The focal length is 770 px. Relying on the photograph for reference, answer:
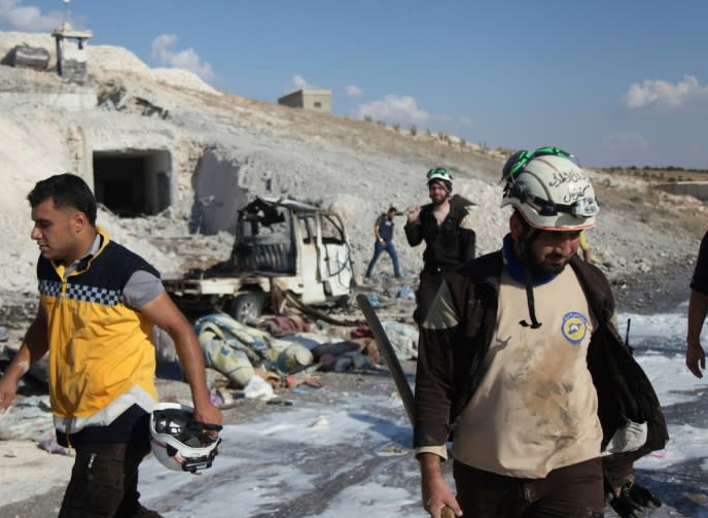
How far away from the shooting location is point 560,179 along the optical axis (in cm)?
226

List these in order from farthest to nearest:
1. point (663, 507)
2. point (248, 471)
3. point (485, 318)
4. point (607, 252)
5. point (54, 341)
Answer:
1. point (607, 252)
2. point (248, 471)
3. point (663, 507)
4. point (54, 341)
5. point (485, 318)

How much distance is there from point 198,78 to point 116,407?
40.4 m

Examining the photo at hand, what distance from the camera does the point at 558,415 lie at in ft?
7.66

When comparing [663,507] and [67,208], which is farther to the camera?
[663,507]

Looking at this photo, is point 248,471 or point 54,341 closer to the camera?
point 54,341

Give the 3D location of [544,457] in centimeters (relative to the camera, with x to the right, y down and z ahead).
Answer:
(57, 60, 232)

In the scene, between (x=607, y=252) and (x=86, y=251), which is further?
(x=607, y=252)

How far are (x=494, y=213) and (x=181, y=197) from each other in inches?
339

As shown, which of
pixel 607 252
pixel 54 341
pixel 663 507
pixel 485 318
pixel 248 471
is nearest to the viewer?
pixel 485 318

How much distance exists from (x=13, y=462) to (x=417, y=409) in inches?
149

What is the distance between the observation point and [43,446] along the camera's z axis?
17.7ft

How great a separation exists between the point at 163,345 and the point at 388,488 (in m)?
3.73

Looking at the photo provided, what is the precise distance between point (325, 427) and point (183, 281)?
17.0 feet

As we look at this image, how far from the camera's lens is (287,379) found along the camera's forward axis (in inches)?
300

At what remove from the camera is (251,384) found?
7.13m

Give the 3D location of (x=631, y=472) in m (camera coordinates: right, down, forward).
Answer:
(0.91, 0.70, 2.55)

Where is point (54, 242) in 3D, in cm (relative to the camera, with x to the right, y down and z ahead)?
(-113, -6, 290)

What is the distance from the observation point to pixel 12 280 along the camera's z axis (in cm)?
1406

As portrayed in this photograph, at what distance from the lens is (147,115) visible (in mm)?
23874

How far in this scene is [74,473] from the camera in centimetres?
283

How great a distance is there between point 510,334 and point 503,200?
0.41 m

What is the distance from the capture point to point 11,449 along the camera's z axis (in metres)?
5.30
